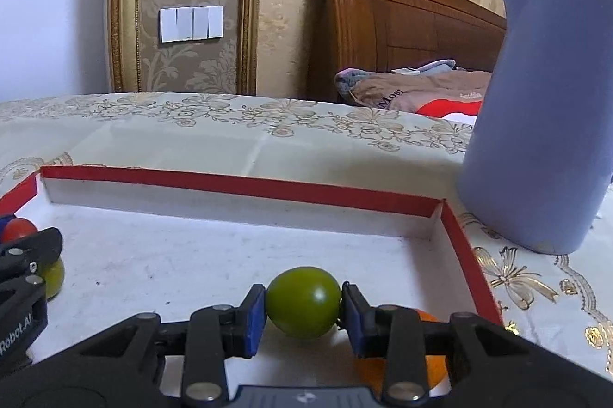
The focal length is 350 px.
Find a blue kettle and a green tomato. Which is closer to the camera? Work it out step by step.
Blue kettle: at (560, 124), depth ≈ 20.4 cm
Green tomato: at (304, 302), depth ≈ 12.9 cm
Comparison: 12.9 < 20.4
Answer: green tomato
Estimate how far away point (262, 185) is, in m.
0.228
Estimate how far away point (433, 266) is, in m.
0.215
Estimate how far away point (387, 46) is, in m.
1.149
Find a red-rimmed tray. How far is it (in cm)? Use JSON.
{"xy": [241, 186], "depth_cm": 22.9}
